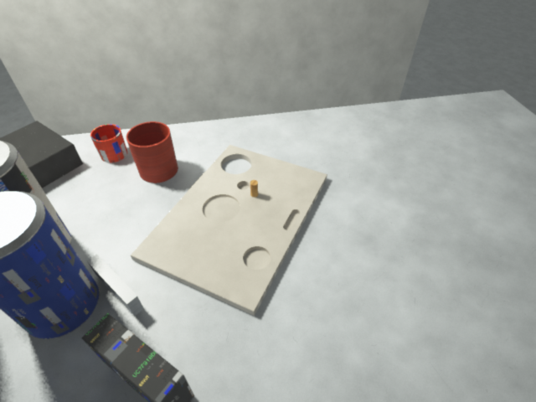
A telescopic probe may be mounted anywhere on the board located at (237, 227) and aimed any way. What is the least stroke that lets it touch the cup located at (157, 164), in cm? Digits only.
4
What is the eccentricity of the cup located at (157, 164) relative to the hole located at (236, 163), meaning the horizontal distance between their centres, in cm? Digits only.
10
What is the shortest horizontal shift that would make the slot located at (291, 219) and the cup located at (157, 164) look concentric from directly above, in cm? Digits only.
19
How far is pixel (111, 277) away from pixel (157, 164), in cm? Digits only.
15
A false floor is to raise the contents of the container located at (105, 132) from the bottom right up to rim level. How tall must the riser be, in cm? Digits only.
3
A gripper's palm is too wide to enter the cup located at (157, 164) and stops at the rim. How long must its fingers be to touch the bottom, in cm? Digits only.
5
